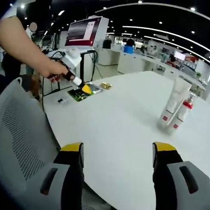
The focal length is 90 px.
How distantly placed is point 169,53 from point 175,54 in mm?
939

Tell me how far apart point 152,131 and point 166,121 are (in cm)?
6.1

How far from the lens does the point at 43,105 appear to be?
0.34 m

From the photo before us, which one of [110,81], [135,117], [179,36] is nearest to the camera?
[135,117]

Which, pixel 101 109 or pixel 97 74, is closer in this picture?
pixel 101 109

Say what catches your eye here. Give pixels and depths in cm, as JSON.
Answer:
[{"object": "green sachet", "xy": [78, 93], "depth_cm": 42.4}, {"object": "gold packet", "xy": [105, 85], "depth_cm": 51.8}, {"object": "tall white tube", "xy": [175, 101], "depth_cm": 22.5}]

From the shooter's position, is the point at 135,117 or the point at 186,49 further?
the point at 186,49

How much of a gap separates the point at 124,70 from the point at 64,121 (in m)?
2.96

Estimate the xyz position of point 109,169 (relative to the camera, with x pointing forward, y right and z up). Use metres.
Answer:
(0.182, 0.006, -0.154)

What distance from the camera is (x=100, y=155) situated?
21.1 cm

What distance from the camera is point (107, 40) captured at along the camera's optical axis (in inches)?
117.76

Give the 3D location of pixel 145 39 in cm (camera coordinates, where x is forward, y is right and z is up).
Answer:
(435.7, 242.4, 417.6)

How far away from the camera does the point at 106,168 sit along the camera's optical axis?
185 millimetres

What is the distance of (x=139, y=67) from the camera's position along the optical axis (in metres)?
2.51

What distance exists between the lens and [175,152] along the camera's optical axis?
0.214ft

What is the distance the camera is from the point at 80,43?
52.6cm

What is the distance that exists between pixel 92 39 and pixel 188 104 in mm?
592

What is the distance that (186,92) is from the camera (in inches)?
7.95
